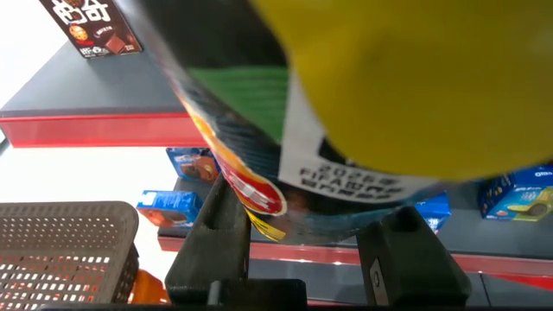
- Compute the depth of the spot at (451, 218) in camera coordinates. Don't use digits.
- Fifty-nine centimetres
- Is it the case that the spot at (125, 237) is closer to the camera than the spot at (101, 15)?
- Yes
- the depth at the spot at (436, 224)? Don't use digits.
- Fifty centimetres
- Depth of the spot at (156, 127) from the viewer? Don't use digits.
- Thirty-two centimetres
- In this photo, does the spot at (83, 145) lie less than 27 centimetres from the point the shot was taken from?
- No
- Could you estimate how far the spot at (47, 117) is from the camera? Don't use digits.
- Thirty-three centimetres
